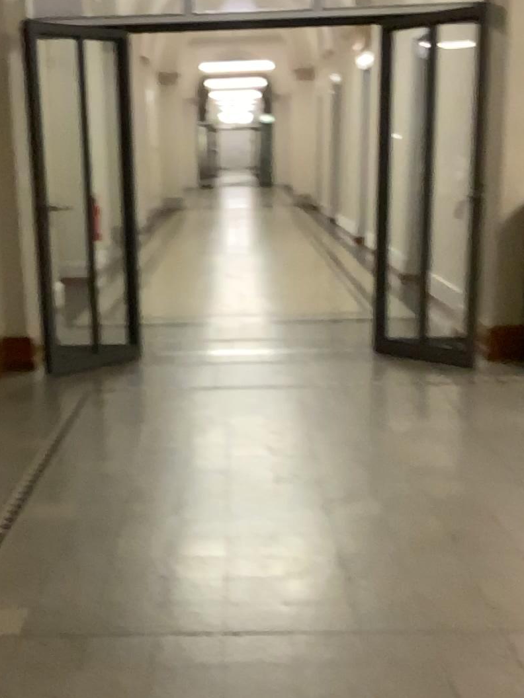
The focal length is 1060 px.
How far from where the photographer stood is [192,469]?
15.2ft

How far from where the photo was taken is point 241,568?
3559 mm

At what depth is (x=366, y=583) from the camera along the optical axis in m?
3.44

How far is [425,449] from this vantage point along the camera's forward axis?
16.1 ft

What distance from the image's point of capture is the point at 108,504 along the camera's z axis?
4216 mm

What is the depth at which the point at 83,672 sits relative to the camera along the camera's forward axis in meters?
2.83
